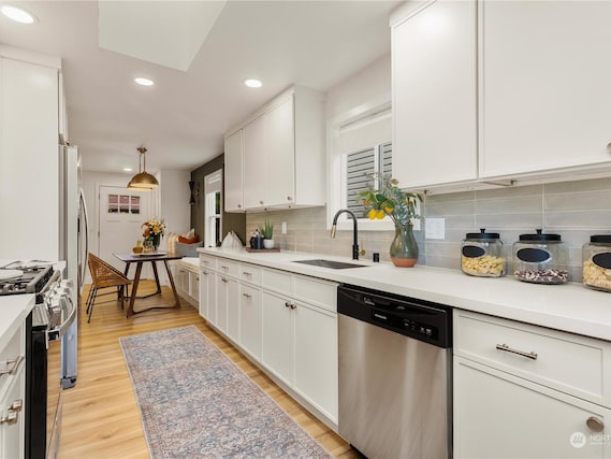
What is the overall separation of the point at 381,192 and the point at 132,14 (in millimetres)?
2101

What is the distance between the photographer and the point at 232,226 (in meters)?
4.71

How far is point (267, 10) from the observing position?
1784 mm

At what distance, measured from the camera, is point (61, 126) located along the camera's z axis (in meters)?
2.47

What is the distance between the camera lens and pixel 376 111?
2409 millimetres

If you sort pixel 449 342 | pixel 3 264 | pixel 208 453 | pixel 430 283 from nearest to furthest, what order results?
pixel 449 342
pixel 430 283
pixel 208 453
pixel 3 264

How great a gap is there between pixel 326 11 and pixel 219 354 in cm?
272

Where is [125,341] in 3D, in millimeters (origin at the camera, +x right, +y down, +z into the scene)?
(-1805, 1118, 3259)

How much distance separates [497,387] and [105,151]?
5.73 m

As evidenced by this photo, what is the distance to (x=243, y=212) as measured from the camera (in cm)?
426

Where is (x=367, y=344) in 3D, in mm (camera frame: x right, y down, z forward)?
(285, 525, 1485)

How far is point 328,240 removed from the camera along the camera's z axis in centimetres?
281

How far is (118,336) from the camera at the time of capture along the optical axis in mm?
3396

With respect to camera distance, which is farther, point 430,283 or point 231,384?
point 231,384

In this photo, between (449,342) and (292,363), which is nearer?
(449,342)

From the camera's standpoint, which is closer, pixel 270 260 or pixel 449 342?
pixel 449 342

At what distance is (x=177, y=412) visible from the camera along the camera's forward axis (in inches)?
78.4

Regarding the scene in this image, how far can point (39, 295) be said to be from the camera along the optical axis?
49.6 inches

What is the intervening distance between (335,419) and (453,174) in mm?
1381

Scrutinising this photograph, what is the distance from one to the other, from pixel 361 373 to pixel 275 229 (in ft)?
7.40

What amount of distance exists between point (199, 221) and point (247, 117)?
338 centimetres

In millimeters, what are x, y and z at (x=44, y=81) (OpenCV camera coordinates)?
(-1851, -1051, 2312)

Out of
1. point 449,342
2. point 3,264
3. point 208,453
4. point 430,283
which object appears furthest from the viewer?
point 3,264
